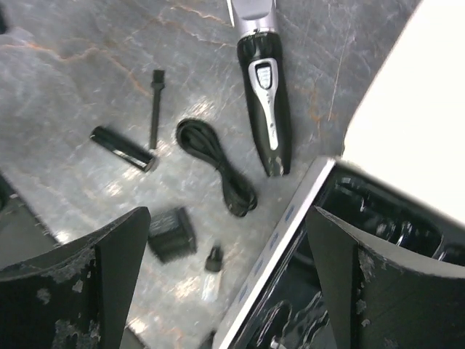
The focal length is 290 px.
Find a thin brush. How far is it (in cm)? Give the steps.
Position in the image: (158, 74)
Endpoints: (155, 148), (158, 70)
Apparent span = sqrt((158 - 155)^2 + (148 - 70)^2) = 78 px
Physical span: about 7.8 cm
Distance = focal length * physical span / apparent span = 290 * 7.8 / 78 = 29.0 cm
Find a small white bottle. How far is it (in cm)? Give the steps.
Position in the image: (213, 263)
Endpoints: (210, 302), (216, 245)
Apparent span = sqrt((216 - 210)^2 + (302 - 245)^2) = 57 px
Physical span: about 5.7 cm
Distance = focal length * physical span / apparent span = 290 * 5.7 / 57 = 29.0 cm
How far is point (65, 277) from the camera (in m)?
0.075
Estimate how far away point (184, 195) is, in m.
0.296
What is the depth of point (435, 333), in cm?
6.2
